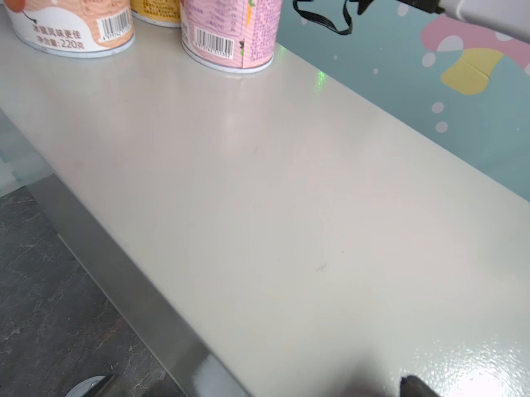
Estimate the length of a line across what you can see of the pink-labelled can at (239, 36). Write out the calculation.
Real span: about 6.9 cm
Edges: (182, 36), (276, 36)
Apparent span = 276 - 182 = 94 px
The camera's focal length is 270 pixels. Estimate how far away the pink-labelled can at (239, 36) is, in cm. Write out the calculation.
Distance = focal length * real span / apparent span = 270 * 6.9 / 94 = 19.8 cm
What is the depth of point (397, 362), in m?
0.109
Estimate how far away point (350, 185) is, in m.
0.161
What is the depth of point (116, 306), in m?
0.422
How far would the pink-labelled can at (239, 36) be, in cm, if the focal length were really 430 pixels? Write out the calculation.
Distance = focal length * real span / apparent span = 430 * 6.9 / 94 = 31.6 cm
